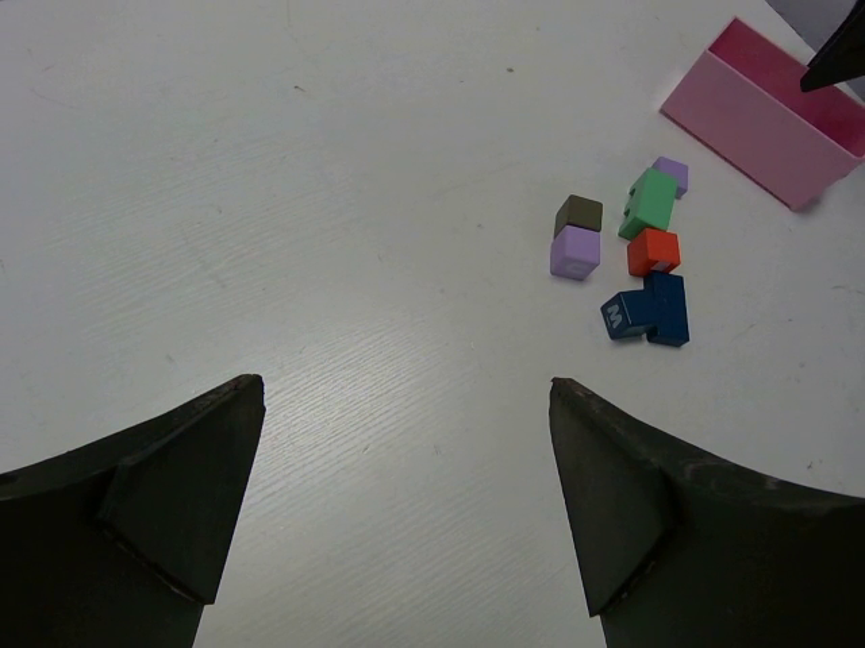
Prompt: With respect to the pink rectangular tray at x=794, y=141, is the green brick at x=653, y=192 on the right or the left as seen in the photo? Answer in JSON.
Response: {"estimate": "left"}

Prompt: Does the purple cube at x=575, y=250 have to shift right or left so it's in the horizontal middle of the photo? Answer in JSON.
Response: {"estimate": "left"}

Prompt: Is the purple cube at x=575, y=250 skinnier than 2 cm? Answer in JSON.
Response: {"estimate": false}

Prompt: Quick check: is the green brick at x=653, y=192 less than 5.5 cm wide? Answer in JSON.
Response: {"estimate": true}

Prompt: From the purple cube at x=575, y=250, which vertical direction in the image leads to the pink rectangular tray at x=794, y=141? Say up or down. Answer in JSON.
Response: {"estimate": "up"}

